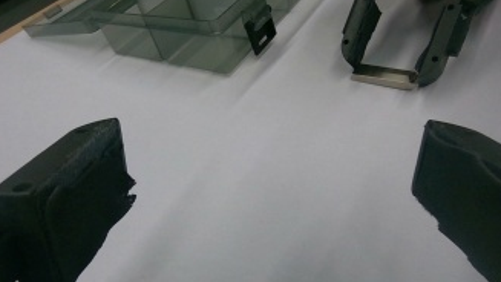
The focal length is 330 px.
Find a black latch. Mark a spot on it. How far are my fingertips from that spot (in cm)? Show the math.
Where the fingertips would meet: pixel (277, 154), depth ~ 11.2 cm
Black latch: pixel (261, 32), depth ~ 23.5 cm
Forward = object depth - fingertip depth = 23.5 - 11.2 = 12.3 cm
Right of the fingertips ~ -0.1 cm
Down from the fingertips ~ -8.4 cm
Total distance = sqrt(forward**2 + right**2 + down**2) = sqrt(12.3**2 + (-0.1)**2 + (-8.4)**2) = 14.9 cm
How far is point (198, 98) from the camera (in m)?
0.226
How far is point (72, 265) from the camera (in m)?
0.070
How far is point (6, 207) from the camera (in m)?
0.062
